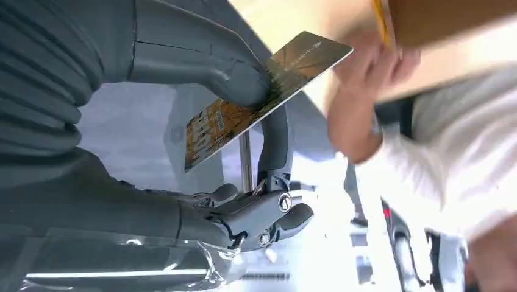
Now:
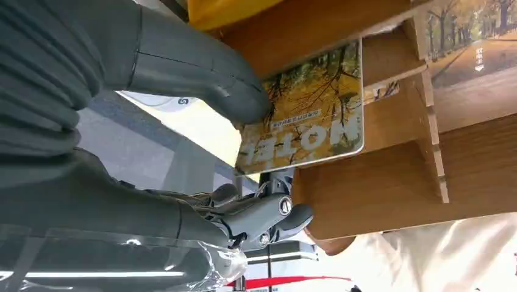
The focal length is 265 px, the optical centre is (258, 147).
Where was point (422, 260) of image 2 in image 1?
[446, 164]
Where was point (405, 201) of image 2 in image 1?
out of view
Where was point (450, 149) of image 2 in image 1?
out of view
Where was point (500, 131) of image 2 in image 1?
out of view
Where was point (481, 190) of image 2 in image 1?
out of view
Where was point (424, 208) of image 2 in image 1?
out of view
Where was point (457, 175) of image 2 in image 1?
out of view
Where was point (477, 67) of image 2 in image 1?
out of view
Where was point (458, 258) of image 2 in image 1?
[482, 160]
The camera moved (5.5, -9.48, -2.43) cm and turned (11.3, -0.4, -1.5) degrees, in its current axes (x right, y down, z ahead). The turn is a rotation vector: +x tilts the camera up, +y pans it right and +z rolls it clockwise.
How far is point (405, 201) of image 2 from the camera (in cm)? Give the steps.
Same point in image 1: out of view, so can't triangulate
Depth by eye ≈ 18.5 cm
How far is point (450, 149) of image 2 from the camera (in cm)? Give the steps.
Same point in image 1: out of view, so can't triangulate
Depth by eye ≈ 18.5 cm
